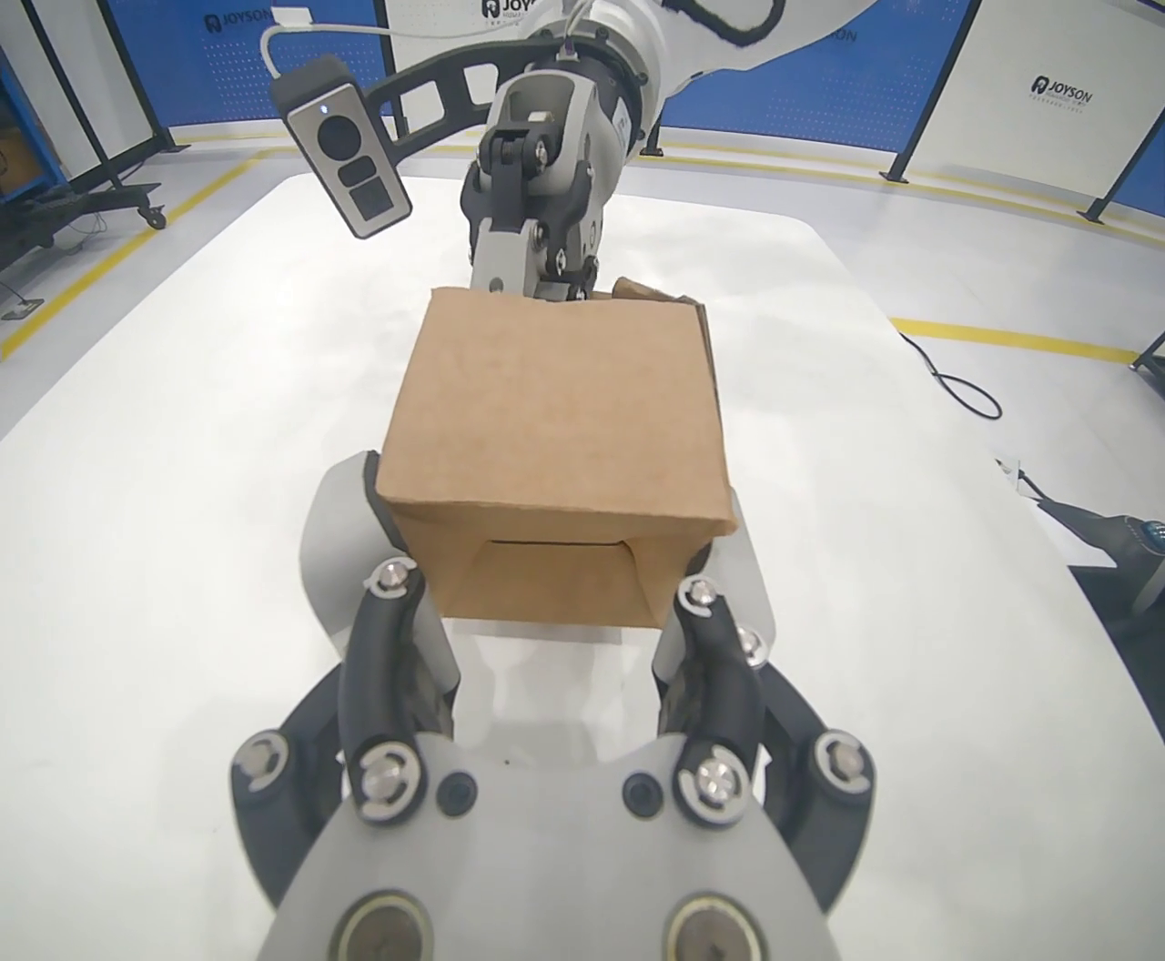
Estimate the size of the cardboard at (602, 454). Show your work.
True size ~ 7.8 cm
Opposite edges: (380, 464), (722, 450)
Size in the image = sqrt((722 - 380)**2 + (464 - 450)**2) = 342 px
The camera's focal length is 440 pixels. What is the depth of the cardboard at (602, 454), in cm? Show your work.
Distance from the camera = focal length * true size / size in the image = 440 * 7.8 / 342 = 10.0 cm
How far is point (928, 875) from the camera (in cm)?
13.1
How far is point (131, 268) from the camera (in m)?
1.548
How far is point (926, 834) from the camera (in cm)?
13.8
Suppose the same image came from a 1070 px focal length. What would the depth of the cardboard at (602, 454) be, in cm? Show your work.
Distance from the camera = focal length * true size / size in the image = 1070 * 7.8 / 342 = 24.4 cm
